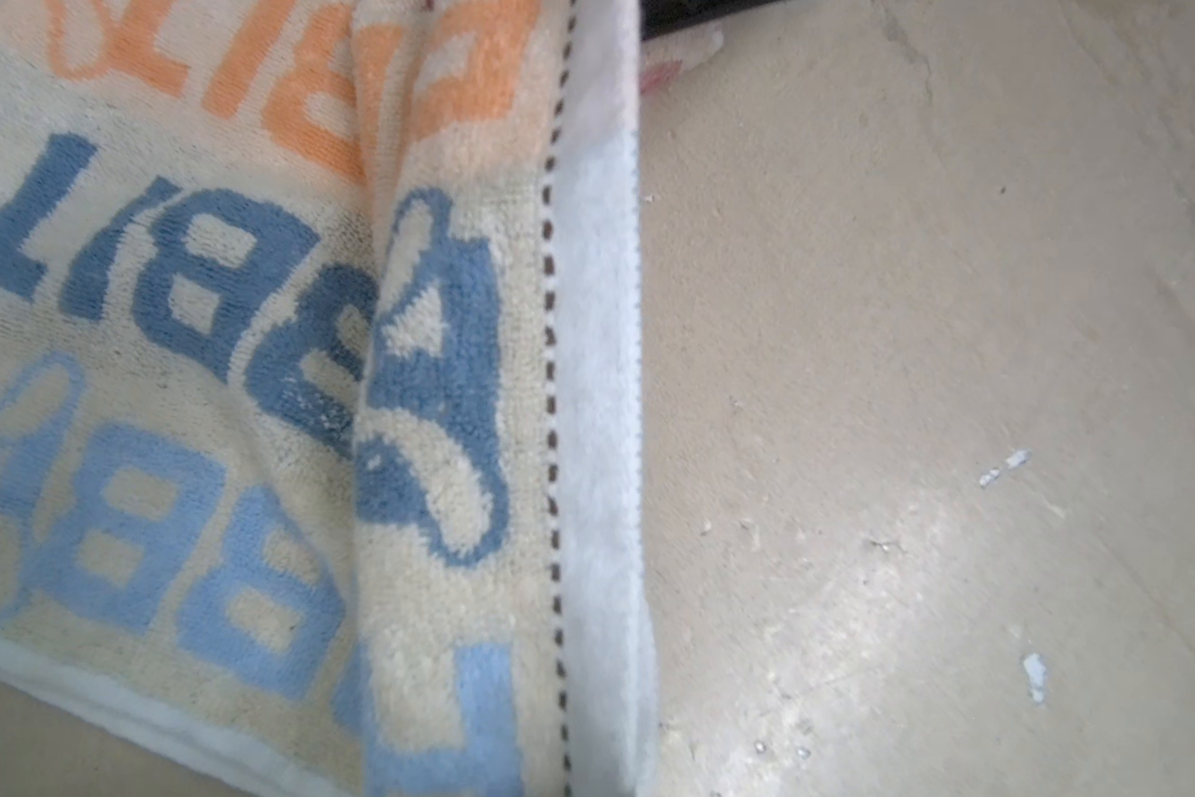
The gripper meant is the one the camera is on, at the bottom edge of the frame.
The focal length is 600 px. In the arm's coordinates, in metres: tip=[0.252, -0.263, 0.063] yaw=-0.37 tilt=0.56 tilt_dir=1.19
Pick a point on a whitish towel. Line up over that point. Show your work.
Whitish towel: pixel (195, 377)
Going straight down, the gripper lands at: (563, 792)
Offset right in the picture ≈ -0.090 m
Offset up in the picture ≈ 0.072 m
Picture right, in the arm's axes = (cos(yaw), sin(yaw)) = (cos(-0.37), sin(-0.37)) = (0.932, -0.362)
Picture up, in the arm's axes = (-sin(yaw), cos(yaw)) = (0.362, 0.932)
Move = offset right · picture right + offset up · picture up = -0.090 · (0.932, -0.362) + 0.072 · (0.362, 0.932) = (-0.058, 0.100) m
New position = tip + move = (0.252, -0.263) + (-0.058, 0.100) = (0.194, -0.163) m
Distance to move = √((-0.058)² + 0.100²) = 0.116 m
Lined up to begin with (within 0.02 m)? 0.116 ≥ 0.02, so no
